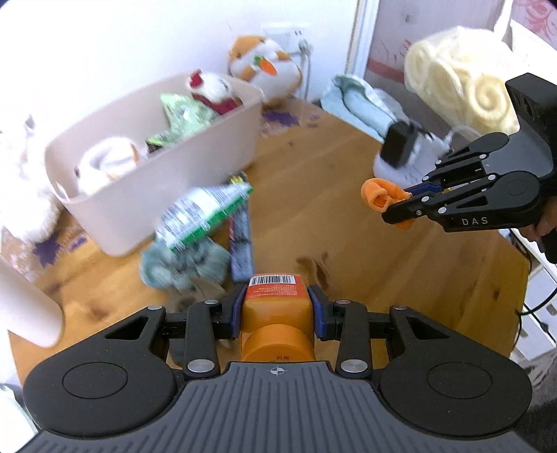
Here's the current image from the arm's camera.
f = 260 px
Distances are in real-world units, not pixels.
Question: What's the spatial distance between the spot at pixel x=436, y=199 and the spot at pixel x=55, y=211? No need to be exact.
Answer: 431 millimeters

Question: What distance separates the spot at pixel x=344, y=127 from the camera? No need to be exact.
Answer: 487 millimeters

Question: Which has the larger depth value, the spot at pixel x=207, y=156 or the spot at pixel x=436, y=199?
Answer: The spot at pixel x=207, y=156

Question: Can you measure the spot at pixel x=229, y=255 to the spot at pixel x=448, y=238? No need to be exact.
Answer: 313 millimeters

